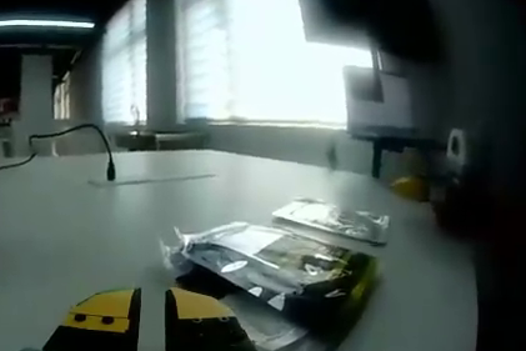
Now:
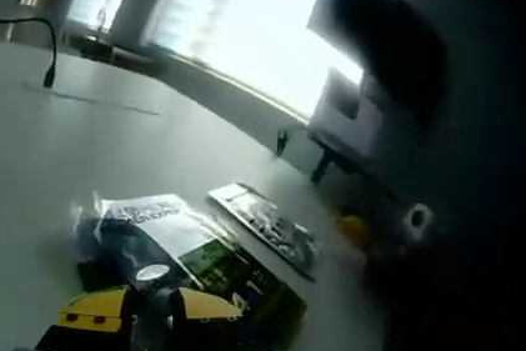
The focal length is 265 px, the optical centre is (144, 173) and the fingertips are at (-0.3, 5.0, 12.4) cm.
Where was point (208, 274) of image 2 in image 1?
[280, 259]
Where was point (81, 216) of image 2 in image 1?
[170, 252]
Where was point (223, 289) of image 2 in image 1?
[296, 263]
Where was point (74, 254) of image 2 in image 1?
[171, 273]
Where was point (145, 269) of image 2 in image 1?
[227, 266]
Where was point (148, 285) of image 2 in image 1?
[233, 274]
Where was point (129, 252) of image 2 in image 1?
[212, 259]
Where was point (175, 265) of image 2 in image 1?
[251, 259]
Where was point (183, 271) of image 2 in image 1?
[258, 261]
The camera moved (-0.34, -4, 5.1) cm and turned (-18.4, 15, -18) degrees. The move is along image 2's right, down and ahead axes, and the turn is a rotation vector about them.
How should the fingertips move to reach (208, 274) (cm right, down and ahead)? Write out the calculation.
In image 1: (280, 259)
Lens distortion: too large to triangulate
Depth by eye ~ 15.6 cm
Right of the camera ~ 4.0 cm
Down from the camera ~ 6.4 cm
From the fingertips = (right, down, depth) - fingertips = (4.0, 6.4, 15.6) - (-0.3, 5.0, 12.4) = (4.3, 1.4, 3.2) cm
If I closed now, would that point be between the fingertips? no
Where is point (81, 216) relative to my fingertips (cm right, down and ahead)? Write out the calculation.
In image 1: (170, 252)
Lens distortion: small
Without the rotation = (170, 252) rotated by (18.4, -15, 18) degrees = (89, 159)
Disparity in y = 159 - 216 = -57 px
Pixels from centre = 159 - 173 = -14 px
Depth = (focal length * move down - pixels from centre * move ahead) / disparity = (265 * (-4) - (-14) * 5.1) / (-57) = (-1060 - (-71.4)) / (-57) = -988.6 / (-57) = 17.3 cm
Right of the camera ~ -4.3 cm
Down from the camera ~ 3.0 cm
From the fingertips = (right, down, depth) - fingertips = (-4.3, 3.0, 17.3) - (-0.3, 5.0, 12.4) = (-4.0, -2.0, 4.9) cm
If I closed now, would that point be between the fingertips? no
